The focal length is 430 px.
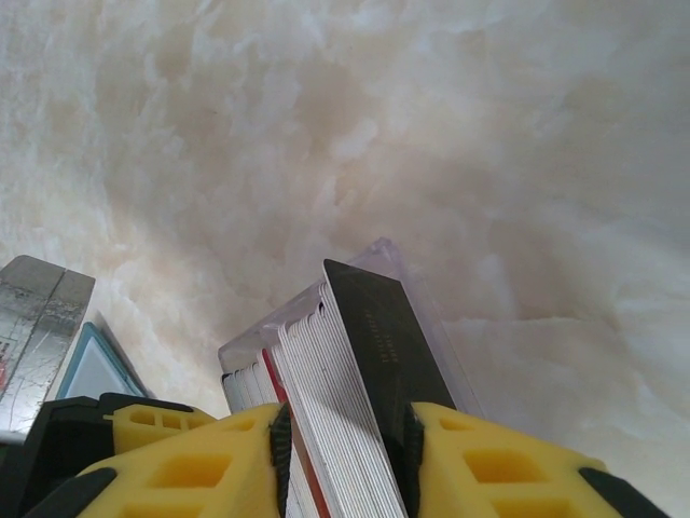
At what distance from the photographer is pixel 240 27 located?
236 mm

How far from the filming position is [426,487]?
0.243 feet

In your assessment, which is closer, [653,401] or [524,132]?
[653,401]

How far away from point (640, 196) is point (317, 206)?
13.1cm

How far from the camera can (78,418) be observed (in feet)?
0.517

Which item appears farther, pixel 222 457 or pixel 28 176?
pixel 28 176

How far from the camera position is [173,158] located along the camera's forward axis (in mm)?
267

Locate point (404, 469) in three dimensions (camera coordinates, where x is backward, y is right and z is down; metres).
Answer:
(-0.095, 0.013, 0.046)

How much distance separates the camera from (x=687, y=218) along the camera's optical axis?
132 millimetres

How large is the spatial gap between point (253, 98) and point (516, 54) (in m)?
0.136

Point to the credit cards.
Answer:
(350, 340)

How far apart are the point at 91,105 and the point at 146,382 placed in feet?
0.701

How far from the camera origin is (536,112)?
0.508ft

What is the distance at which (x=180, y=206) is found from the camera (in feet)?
0.862

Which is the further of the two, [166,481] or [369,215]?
[369,215]

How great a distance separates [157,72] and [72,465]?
23.5 centimetres

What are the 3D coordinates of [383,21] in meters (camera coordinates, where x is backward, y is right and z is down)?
(-0.188, 0.017, -0.108)

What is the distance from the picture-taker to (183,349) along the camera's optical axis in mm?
261
